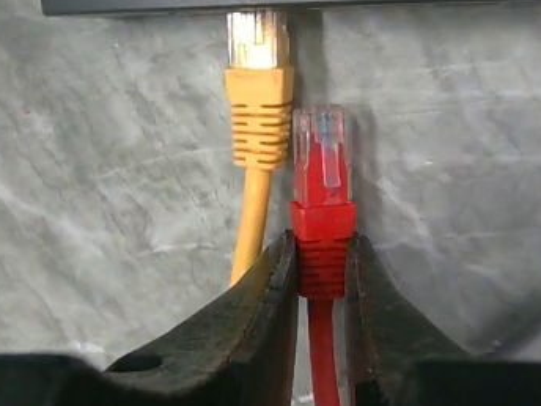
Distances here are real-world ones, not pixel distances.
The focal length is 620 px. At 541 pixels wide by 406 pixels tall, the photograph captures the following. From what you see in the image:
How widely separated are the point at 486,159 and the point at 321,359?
0.06 metres

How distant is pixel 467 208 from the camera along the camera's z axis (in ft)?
0.46

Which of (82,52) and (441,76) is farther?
(82,52)

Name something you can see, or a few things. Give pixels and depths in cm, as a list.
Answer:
- yellow plug (257, 59): 12.9 cm

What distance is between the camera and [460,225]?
142 mm

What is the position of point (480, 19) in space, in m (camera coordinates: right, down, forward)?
(0.046, -0.040, 0.129)

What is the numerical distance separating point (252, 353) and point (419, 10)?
87mm

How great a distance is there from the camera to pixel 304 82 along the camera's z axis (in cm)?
14.5

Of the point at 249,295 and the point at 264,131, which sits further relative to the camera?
the point at 264,131

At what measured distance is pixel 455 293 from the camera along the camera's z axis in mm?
147

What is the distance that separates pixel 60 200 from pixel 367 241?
0.283 feet

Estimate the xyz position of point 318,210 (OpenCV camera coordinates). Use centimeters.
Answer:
(1.1, 0.1, 13.6)

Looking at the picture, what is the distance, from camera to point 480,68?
0.13m

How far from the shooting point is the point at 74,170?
6.70 inches

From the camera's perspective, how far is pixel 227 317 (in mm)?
95

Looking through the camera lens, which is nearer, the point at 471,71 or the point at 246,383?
the point at 246,383

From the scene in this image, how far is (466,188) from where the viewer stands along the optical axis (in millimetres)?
140

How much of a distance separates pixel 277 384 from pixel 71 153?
0.10 meters
